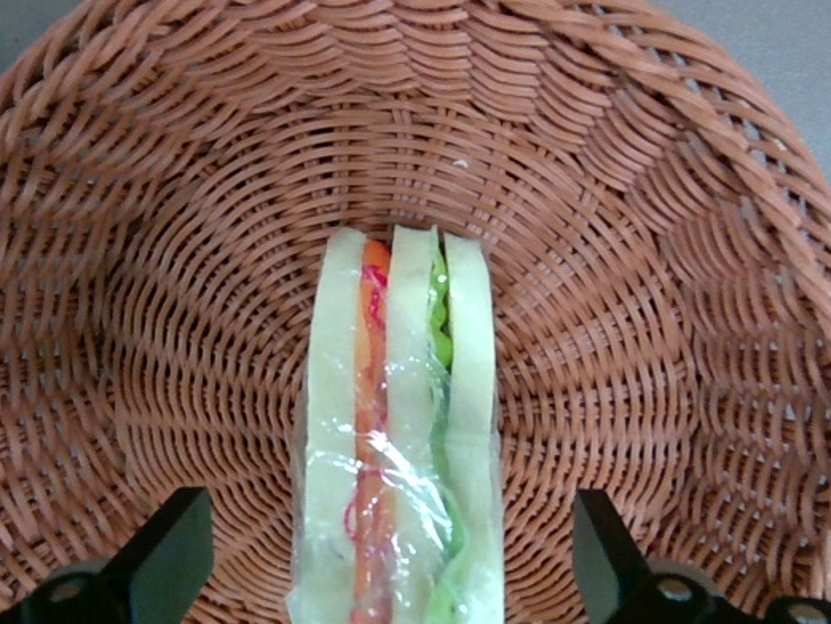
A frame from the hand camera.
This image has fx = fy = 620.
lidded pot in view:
No
